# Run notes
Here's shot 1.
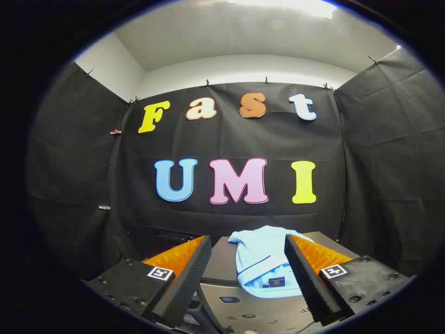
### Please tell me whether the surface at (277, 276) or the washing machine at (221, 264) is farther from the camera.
the washing machine at (221, 264)

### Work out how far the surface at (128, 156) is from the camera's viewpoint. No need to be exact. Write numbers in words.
one hundred nine centimetres

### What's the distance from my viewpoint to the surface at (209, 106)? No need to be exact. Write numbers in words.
one hundred seven centimetres

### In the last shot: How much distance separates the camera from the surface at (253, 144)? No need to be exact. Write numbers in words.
ninety-four centimetres

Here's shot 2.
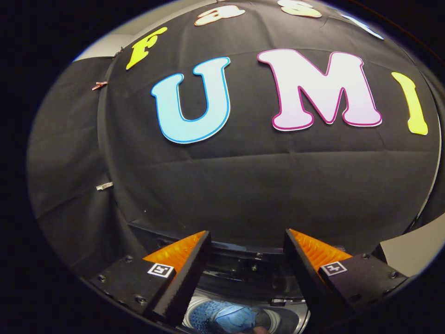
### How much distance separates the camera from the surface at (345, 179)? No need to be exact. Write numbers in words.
thirty-four centimetres

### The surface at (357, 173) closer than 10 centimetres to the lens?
no

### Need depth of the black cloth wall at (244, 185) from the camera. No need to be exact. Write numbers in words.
forty-seven centimetres

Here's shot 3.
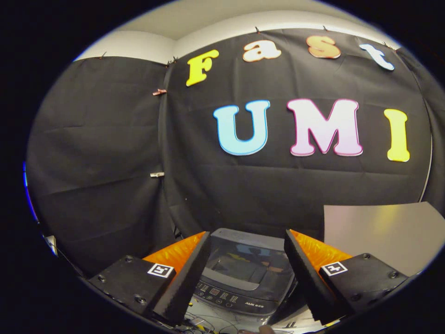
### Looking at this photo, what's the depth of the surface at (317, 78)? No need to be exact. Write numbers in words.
fifty-one centimetres

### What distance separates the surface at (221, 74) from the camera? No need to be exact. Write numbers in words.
seventy-eight centimetres

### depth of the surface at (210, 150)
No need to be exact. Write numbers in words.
ninety-one centimetres

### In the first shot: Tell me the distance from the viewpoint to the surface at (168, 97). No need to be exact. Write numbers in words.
one hundred seventeen centimetres

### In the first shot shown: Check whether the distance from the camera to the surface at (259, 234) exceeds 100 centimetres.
no

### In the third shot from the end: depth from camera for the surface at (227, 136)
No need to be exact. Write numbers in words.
ninety-eight centimetres

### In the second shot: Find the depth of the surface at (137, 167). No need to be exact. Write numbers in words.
sixty-five centimetres

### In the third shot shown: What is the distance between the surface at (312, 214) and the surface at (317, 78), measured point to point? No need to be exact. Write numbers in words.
seventy-nine centimetres

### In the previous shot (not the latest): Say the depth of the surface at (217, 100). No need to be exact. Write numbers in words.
forty-three centimetres

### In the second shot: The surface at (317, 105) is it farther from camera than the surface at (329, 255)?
yes

